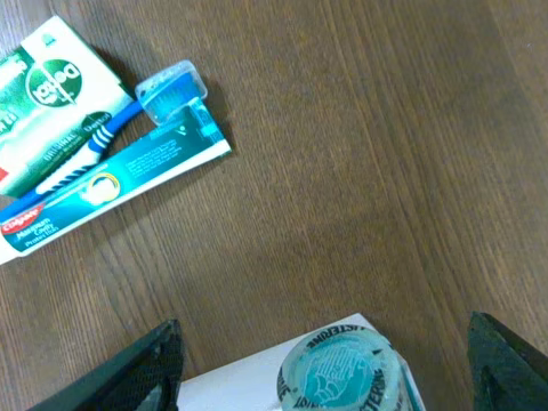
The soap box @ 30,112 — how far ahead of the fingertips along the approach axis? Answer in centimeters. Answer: 11.9 cm.
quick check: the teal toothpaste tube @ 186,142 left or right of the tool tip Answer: Left.
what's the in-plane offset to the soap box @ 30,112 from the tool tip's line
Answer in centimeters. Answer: 14.6 cm to the left, then 3.6 cm up.
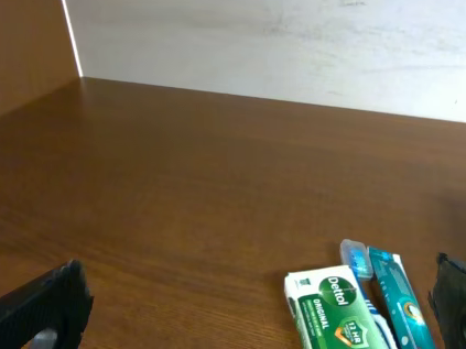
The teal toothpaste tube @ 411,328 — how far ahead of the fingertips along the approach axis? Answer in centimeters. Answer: 9.9 cm.
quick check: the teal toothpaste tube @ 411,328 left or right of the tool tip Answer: Right.
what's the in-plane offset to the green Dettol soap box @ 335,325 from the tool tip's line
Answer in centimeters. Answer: 4.9 cm to the right, then 13.9 cm down.
